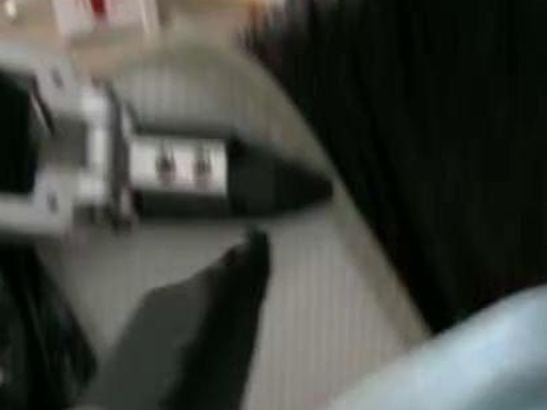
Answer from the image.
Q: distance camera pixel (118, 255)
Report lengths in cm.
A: 18.7 centimetres
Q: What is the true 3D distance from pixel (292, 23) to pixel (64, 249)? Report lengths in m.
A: 0.079 metres
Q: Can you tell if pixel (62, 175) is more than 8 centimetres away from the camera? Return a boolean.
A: True
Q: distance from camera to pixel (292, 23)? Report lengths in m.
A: 0.197 metres
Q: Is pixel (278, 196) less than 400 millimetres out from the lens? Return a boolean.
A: True
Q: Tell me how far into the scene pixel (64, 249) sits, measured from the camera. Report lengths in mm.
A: 186 millimetres
